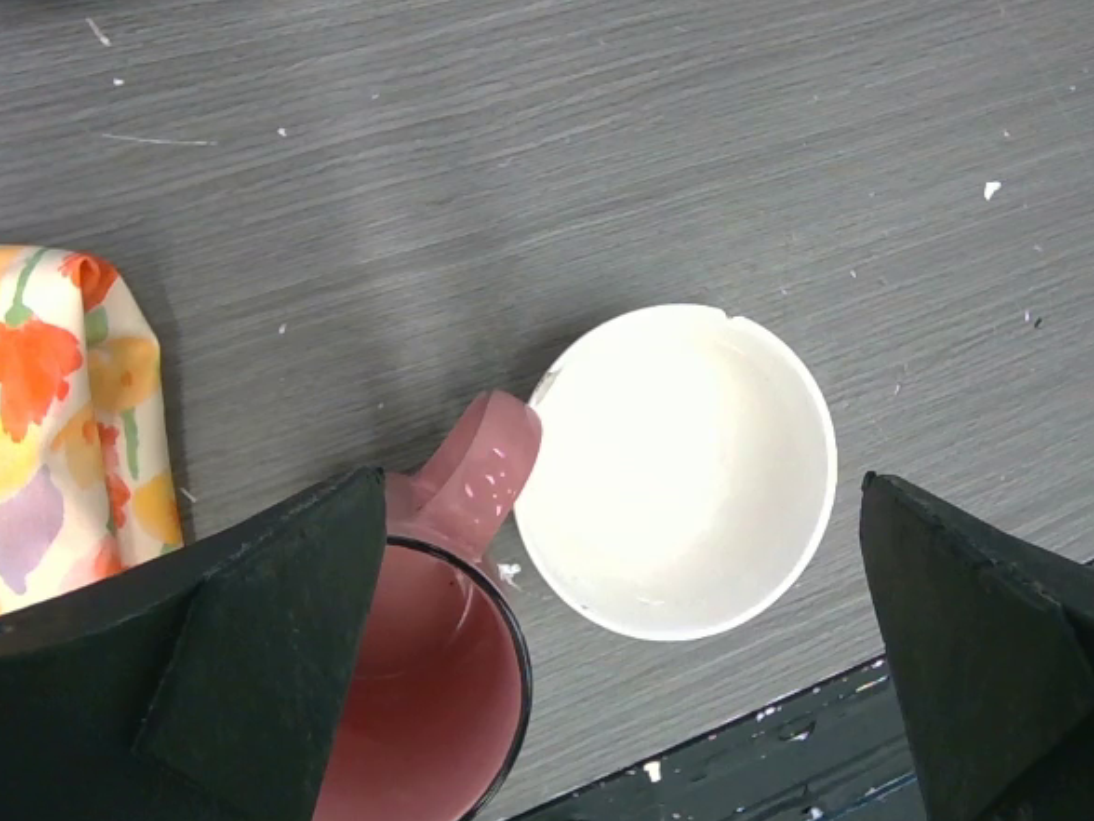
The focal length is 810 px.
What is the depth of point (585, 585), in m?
0.28
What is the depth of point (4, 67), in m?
0.27
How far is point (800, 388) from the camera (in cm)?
28.5
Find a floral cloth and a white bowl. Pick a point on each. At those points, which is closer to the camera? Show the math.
Floral cloth: at (6, 447), depth ≈ 23.4 cm
White bowl: at (676, 499), depth ≈ 32.4 cm
Comparison: 23.4 < 32.4
Closer: floral cloth
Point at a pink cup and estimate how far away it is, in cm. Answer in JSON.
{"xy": [428, 738], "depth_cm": 24.1}
